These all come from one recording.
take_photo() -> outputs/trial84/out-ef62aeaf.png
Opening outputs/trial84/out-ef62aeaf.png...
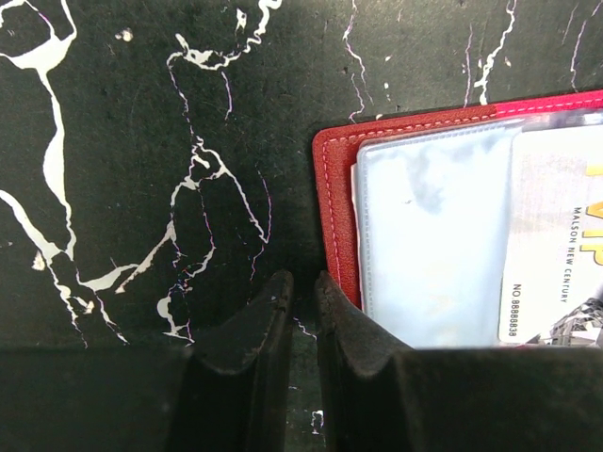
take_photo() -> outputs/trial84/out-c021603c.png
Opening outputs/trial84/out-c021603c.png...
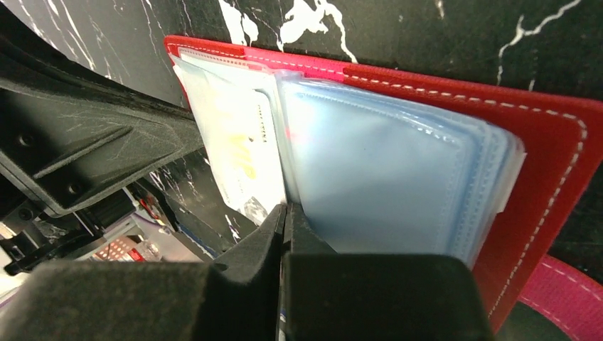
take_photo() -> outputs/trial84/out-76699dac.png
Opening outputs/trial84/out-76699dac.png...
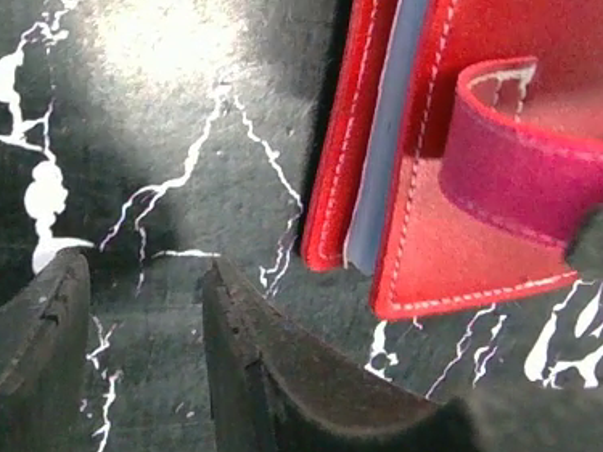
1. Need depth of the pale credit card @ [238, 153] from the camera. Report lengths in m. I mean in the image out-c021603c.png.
Approx. 0.140 m
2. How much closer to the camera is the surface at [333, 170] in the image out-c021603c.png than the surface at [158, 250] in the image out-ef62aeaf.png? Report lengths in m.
0.039 m
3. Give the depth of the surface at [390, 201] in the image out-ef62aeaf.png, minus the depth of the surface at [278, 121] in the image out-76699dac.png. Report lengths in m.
-0.024 m
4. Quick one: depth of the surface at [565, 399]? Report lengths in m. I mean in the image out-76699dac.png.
Approx. 0.037 m
